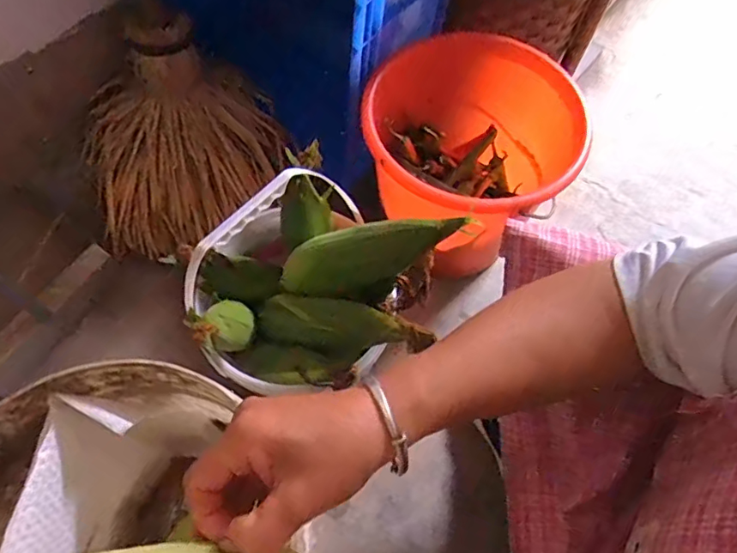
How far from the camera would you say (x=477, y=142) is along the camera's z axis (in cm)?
91.2

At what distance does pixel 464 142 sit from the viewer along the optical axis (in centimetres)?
92.2

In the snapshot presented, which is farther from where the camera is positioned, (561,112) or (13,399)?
(561,112)

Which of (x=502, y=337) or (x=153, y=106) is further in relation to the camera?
(x=153, y=106)

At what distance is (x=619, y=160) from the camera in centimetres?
101.9

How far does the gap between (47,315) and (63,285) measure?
0.050 m

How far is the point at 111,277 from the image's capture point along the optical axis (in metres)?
0.846

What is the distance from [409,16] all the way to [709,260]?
755 mm

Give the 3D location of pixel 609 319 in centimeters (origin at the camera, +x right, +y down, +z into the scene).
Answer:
(15.3, 2.8, 33.5)

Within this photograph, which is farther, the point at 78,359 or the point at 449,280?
the point at 449,280

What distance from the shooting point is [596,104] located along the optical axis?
110.4 centimetres

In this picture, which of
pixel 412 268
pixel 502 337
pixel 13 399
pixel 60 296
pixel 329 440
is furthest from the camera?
pixel 60 296

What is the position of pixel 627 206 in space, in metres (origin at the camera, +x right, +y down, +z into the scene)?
(0.483, -0.130, 0.981)

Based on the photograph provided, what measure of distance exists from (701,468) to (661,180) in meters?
0.842

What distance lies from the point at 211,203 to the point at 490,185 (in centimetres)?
46.0

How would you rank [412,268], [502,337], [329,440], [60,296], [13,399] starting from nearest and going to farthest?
[329,440], [502,337], [13,399], [412,268], [60,296]

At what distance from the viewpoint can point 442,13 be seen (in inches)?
34.85

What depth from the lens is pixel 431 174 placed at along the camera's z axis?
837mm

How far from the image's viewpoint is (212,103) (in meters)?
0.906

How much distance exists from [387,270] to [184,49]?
561 millimetres

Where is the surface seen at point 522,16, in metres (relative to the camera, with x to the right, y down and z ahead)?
(0.237, -0.399, 0.816)

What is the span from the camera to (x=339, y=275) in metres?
0.628

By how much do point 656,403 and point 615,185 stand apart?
0.727 metres
